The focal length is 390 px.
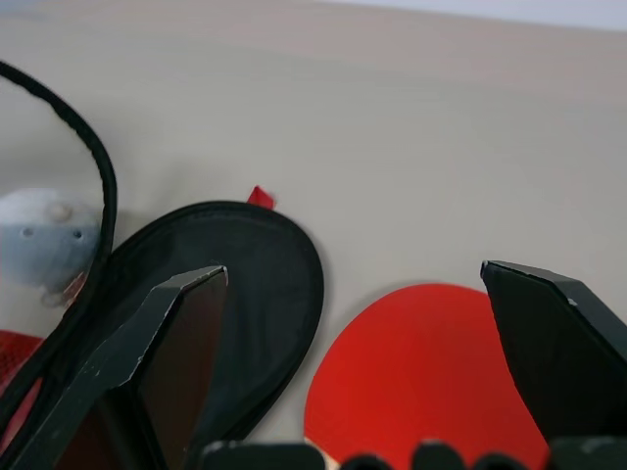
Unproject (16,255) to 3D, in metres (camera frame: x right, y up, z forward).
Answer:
(-0.189, -0.013, 0.247)

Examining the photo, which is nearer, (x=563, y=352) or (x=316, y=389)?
(x=563, y=352)

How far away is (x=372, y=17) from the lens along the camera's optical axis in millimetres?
544

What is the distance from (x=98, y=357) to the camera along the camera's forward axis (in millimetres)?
61

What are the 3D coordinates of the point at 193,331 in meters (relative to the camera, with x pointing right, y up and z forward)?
(-0.023, -0.019, 0.076)

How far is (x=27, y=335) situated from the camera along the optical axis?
258 mm

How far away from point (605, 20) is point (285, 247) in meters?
0.524

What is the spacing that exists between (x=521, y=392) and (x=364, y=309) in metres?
0.169

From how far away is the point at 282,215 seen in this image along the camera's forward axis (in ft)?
0.980

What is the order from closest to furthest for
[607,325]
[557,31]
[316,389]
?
[607,325] < [316,389] < [557,31]

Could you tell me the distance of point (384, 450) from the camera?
20.5 cm

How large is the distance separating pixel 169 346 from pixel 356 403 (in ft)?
0.586

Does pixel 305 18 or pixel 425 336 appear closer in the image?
pixel 425 336

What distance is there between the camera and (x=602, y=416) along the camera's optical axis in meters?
0.062

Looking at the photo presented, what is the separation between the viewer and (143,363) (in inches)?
2.34

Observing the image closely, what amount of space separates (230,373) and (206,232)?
0.110 m

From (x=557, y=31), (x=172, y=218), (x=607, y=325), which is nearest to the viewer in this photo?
(x=607, y=325)

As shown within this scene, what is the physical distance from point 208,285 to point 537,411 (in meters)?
0.073

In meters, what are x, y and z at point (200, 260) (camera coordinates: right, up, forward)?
(-0.079, -0.019, 0.283)

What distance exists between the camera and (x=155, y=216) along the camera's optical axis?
31.7cm

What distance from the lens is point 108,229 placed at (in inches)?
11.72

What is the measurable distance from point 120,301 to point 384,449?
0.194 meters
